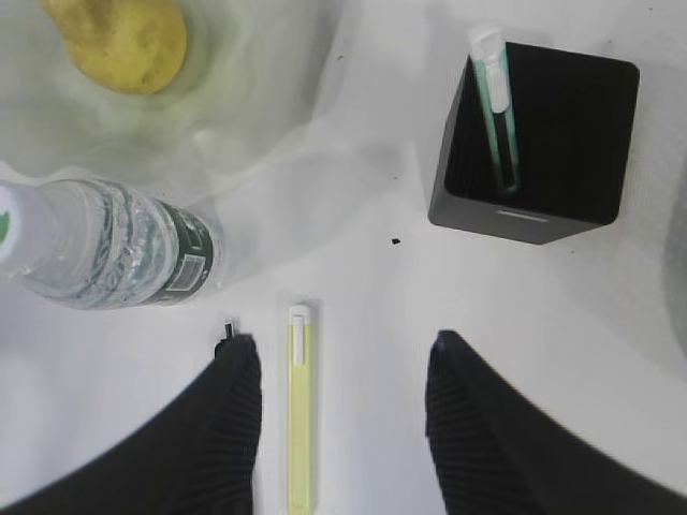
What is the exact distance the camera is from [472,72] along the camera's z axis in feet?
0.793

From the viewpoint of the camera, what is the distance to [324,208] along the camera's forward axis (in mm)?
342

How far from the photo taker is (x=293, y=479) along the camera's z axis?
1.057 ft

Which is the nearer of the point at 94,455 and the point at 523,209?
the point at 523,209

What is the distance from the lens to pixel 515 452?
0.072 meters

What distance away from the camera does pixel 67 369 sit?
348 millimetres

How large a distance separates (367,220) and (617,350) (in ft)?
0.551

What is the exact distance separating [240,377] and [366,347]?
23.8cm

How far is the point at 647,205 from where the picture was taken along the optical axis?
0.321 metres

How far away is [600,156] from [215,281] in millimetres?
230

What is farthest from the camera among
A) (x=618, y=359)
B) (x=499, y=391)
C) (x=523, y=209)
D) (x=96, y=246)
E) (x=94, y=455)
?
(x=94, y=455)

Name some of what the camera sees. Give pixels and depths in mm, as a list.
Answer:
- yellow knife (301, 413): 326 mm

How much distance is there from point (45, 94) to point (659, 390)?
43.4 centimetres

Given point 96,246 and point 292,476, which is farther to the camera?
point 292,476

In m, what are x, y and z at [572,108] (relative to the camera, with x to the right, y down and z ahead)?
(0.116, -0.066, 0.272)

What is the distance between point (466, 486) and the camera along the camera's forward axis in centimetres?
9.0

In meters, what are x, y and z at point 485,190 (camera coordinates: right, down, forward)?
(0.086, -0.029, 0.322)

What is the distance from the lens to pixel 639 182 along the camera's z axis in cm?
32.3
